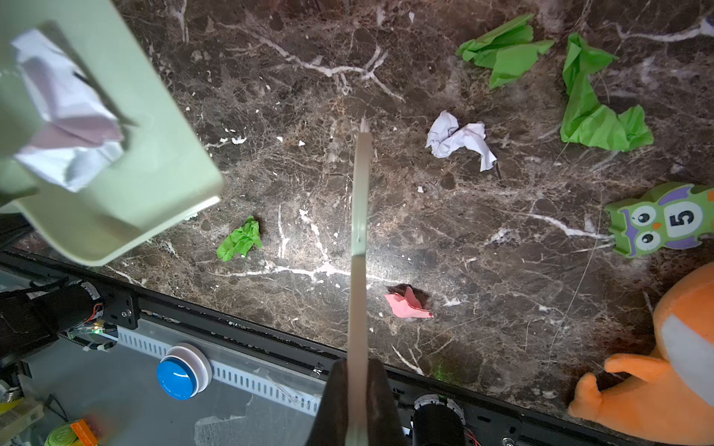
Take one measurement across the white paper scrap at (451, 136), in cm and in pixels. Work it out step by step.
Real span ≈ 5.9 cm
Edges: (430, 130), (489, 149)
Span in pixels = sqrt((489 - 430)^2 + (149 - 130)^2) = 62 px
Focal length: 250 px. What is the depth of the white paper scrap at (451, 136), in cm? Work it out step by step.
Distance from the camera = focal length * real span / span in pixels = 250 * 5.9 / 62 = 23.8 cm
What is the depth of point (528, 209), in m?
0.261
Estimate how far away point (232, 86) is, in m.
0.303
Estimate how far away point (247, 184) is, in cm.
33.1
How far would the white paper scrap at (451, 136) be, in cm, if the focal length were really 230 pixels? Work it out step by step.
Distance from the camera = focal length * real span / span in pixels = 230 * 5.9 / 62 = 21.9 cm
